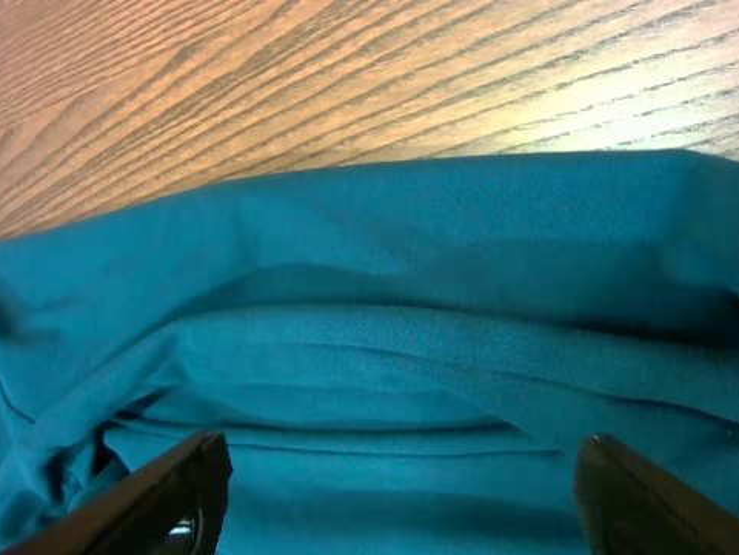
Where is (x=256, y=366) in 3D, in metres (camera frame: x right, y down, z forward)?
(-0.053, 0.042, 0.238)

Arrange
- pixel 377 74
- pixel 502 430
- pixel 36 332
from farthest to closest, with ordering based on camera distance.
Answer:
pixel 36 332 → pixel 377 74 → pixel 502 430

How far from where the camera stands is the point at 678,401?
143 millimetres

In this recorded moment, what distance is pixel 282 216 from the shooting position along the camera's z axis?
0.24 metres

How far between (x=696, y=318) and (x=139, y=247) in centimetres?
27.1

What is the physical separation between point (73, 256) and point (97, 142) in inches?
2.86

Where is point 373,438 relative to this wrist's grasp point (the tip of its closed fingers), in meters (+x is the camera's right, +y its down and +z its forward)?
(-0.004, 0.040, 0.137)

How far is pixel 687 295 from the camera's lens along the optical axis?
6.26 inches

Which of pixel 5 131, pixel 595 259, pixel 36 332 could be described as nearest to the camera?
pixel 595 259

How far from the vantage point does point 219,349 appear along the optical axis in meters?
0.25

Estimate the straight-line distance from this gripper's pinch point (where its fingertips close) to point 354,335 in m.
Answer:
0.11

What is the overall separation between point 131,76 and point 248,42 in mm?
90

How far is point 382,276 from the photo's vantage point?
215mm

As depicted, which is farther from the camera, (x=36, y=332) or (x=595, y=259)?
(x=36, y=332)

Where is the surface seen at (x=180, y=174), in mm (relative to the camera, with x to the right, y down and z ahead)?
(-106, -58, 288)

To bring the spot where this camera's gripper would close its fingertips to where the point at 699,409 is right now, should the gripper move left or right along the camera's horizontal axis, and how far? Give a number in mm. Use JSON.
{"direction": "right", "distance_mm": 93}

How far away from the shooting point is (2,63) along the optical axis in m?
0.36

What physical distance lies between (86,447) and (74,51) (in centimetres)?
24.3

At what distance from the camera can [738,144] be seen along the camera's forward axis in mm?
158

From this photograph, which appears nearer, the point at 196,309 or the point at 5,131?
the point at 196,309

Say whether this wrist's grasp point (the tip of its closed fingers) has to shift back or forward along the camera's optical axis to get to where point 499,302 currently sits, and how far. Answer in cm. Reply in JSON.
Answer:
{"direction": "forward", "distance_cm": 9.7}

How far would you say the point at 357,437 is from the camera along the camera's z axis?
236mm

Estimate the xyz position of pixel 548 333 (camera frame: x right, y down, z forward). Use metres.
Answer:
(0.060, 0.019, 0.164)

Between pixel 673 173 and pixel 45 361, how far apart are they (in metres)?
0.35

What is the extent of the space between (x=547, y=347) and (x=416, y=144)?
104mm

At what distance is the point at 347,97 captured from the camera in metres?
0.23

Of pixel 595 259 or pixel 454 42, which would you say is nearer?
pixel 595 259
